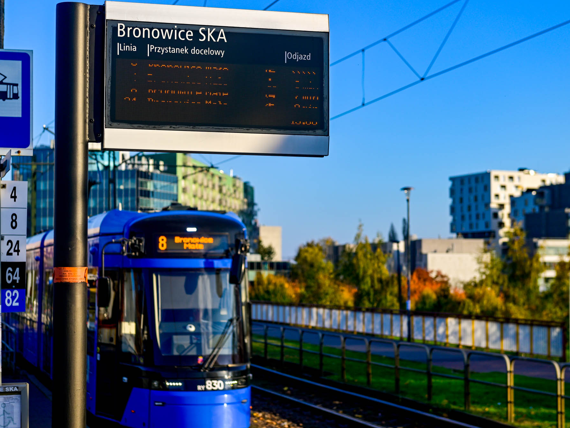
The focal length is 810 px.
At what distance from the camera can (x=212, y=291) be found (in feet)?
39.4

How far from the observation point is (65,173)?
189 inches

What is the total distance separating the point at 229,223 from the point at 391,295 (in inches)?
1632

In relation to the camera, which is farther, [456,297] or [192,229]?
[456,297]

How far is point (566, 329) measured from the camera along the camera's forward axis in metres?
32.3

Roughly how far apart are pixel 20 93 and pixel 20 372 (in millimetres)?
15150

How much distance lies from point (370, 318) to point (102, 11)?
103ft

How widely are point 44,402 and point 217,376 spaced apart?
4613 millimetres

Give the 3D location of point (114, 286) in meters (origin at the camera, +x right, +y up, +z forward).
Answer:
(-2.58, -1.10, 12.12)

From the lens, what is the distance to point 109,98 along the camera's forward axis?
516 centimetres

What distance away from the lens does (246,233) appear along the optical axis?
41.7ft

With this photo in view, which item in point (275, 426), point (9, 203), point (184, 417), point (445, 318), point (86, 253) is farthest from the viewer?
point (445, 318)

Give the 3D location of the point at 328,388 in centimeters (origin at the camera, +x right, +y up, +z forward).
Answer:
(94, -379, 1765)

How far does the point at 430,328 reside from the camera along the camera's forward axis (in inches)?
1248

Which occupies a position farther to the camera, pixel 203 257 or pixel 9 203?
pixel 203 257

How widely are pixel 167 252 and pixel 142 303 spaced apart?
0.83 metres

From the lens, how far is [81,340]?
479cm

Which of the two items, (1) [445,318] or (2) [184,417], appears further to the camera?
(1) [445,318]

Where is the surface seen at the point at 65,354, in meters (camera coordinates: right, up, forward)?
(-1.30, -0.83, 4.74)

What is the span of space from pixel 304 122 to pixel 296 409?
35.6ft

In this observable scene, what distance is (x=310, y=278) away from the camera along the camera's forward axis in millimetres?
56543

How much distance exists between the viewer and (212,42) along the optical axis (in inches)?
214

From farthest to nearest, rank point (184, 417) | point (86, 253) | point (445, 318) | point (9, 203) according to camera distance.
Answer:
point (445, 318)
point (184, 417)
point (9, 203)
point (86, 253)
